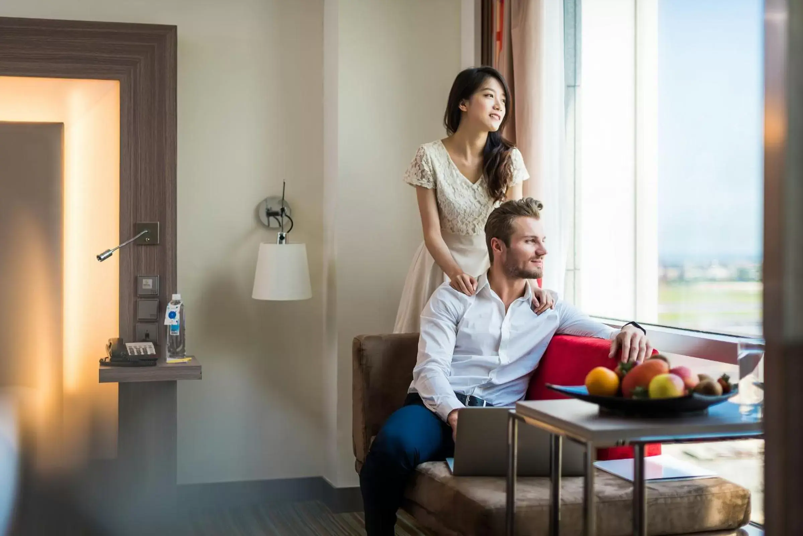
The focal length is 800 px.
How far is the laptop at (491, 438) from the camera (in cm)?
204.3
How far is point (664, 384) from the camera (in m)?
1.549
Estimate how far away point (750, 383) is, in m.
1.626
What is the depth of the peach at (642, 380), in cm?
161.4
